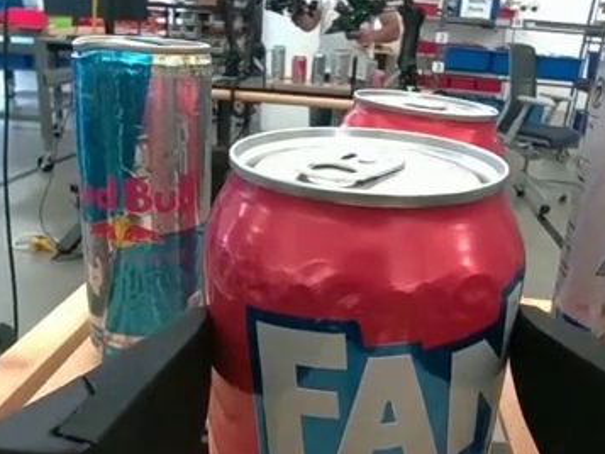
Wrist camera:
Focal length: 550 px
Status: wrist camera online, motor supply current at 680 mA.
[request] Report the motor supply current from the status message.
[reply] The motor supply current is 680 mA.
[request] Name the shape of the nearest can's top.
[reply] round
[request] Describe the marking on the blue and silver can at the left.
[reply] Red Bull lettering and logo
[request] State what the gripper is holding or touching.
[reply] a red Fanta can
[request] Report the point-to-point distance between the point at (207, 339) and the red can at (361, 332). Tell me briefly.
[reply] 0.028 m or so.
